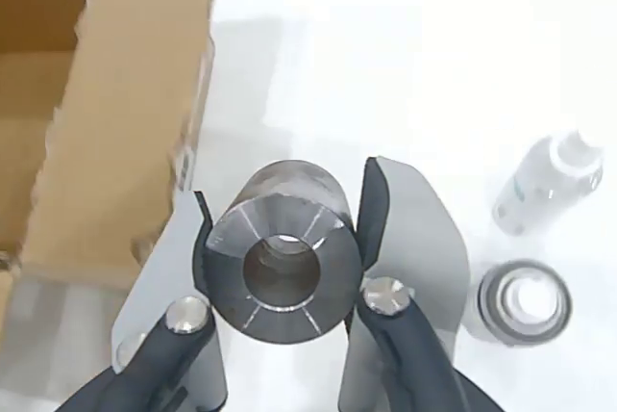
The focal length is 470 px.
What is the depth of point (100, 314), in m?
0.370
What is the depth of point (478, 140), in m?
0.350
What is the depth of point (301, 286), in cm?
10.2
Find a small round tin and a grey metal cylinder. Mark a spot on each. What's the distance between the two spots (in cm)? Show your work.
Small round tin: pixel (522, 303), depth: about 22.4 cm
Grey metal cylinder: pixel (284, 269), depth: about 10.4 cm
Difference across the image: about 11.8 cm
Depth difference = 22.4 - 10.4 = 12.0 cm
Total distance = sqrt(difference across the image^2 + depth difference^2) = sqrt(11.8^2 + 12.0^2) = 16.8 cm
